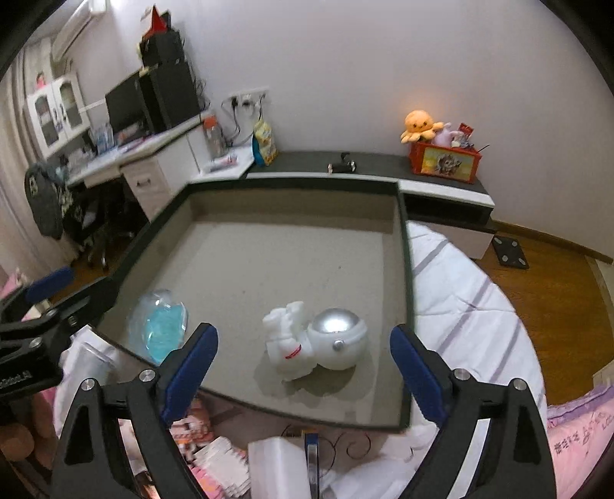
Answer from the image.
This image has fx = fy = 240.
How far does the camera sit from pixel [281, 132] in inches?
45.7 inches.
how far away is pixel [398, 190] from the camera in this shot
Measure in inches.
8.9 inches.
Along the viewing direction, how far away is pixel [281, 440] in inches?
4.3 inches.
